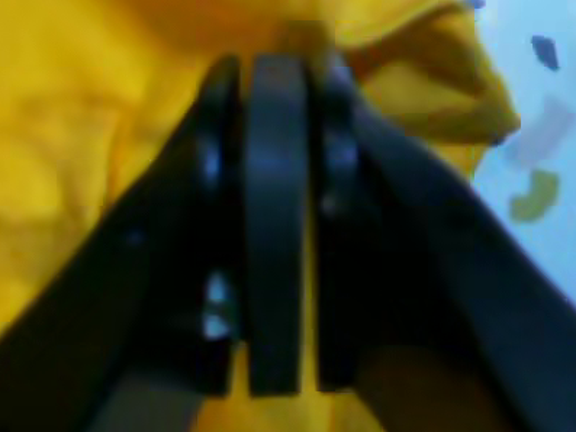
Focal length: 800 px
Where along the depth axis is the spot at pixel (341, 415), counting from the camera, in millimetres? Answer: approximately 169 millimetres
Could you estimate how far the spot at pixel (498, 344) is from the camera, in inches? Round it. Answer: approximately 3 inches
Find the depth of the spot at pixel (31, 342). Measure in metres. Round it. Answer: approximately 0.07 metres
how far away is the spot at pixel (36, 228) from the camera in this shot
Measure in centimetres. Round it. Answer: approximately 16 centimetres
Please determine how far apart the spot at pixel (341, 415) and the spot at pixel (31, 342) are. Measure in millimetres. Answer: approximately 109 millimetres
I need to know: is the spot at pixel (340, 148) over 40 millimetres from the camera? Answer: yep
